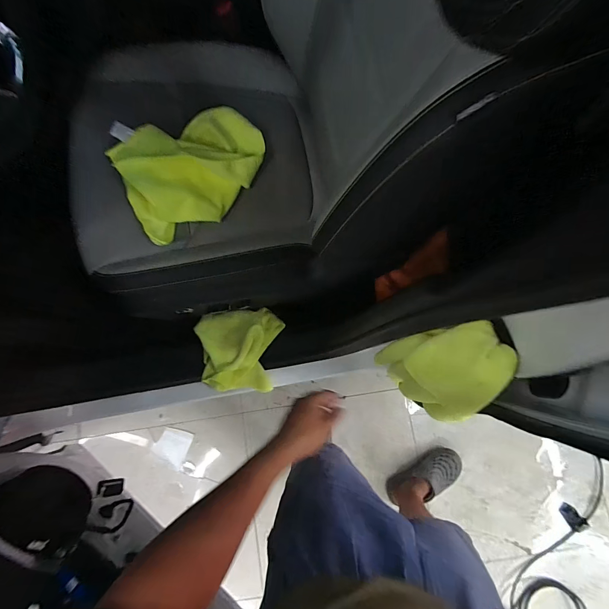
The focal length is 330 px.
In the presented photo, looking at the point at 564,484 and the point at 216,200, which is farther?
the point at 564,484

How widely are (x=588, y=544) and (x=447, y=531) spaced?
0.868 meters

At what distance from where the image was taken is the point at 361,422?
4.048 feet

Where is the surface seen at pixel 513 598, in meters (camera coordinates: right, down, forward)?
(0.702, 0.988, 1.126)

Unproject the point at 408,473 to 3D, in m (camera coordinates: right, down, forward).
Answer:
(0.374, 0.609, 1.205)

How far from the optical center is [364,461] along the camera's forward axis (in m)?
1.209

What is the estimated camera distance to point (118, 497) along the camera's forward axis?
71.5cm

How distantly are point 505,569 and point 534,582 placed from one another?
0.354ft

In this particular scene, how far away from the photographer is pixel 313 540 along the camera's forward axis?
1.571 ft

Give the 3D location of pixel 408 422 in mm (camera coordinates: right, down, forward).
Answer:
(379, 430, 1216)

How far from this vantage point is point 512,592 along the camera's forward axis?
113.1 centimetres

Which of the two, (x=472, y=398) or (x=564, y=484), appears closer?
(x=472, y=398)

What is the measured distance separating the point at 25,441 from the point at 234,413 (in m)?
0.607

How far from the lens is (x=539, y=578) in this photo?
1.152 m

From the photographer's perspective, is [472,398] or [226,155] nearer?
[472,398]

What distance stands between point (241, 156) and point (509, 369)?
21.29 inches

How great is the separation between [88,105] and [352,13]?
496mm

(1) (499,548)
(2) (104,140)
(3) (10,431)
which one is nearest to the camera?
(2) (104,140)

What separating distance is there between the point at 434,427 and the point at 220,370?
0.847m

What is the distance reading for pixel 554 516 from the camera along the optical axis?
3.832 feet

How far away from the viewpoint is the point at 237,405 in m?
1.253

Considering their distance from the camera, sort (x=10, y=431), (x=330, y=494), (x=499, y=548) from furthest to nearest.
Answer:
(x=499, y=548) → (x=10, y=431) → (x=330, y=494)

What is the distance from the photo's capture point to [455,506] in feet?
3.859
